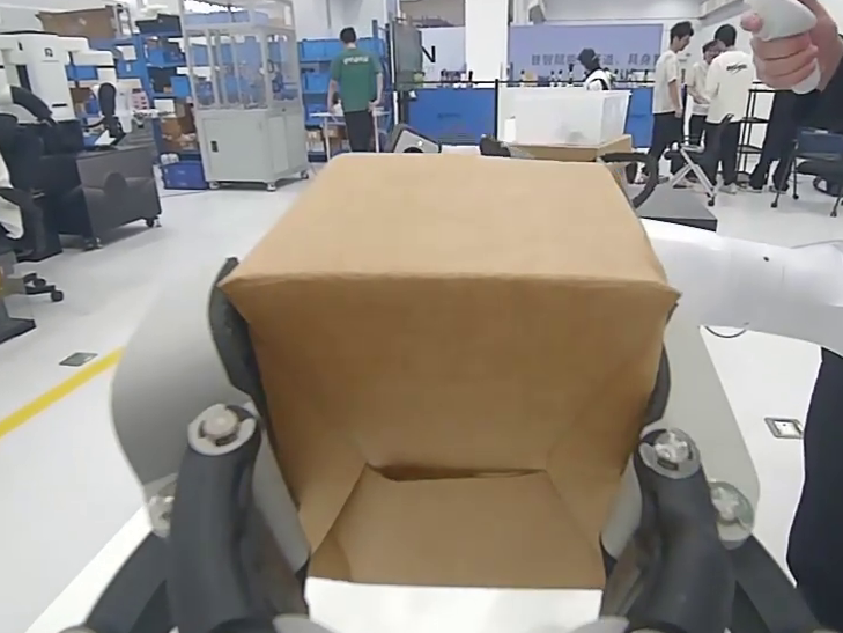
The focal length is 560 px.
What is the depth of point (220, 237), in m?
4.409
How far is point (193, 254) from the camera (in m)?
4.001
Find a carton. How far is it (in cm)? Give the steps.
Pixel: (457, 326)
Opposite edges: (259, 364), (656, 376)
Size in pixels = sqrt((656 - 259)**2 + (376 - 364)**2) = 397 px
Real size ~ 7.3 cm
Distance = focal length * real size / size in pixels = 560 * 7.3 / 397 = 10.3 cm
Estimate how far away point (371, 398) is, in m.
0.106
